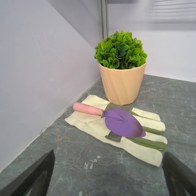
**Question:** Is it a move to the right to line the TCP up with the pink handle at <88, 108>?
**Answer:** no

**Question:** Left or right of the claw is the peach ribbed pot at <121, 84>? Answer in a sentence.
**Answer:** Relative to my fingers, the peach ribbed pot at <121, 84> is on my right.

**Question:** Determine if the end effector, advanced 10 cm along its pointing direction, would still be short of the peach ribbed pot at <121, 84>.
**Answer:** yes

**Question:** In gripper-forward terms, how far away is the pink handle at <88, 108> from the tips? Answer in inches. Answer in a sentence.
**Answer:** Depth-wise, along the approach, the pink handle at <88, 108> lies in front of the fingers by 8.0 in.

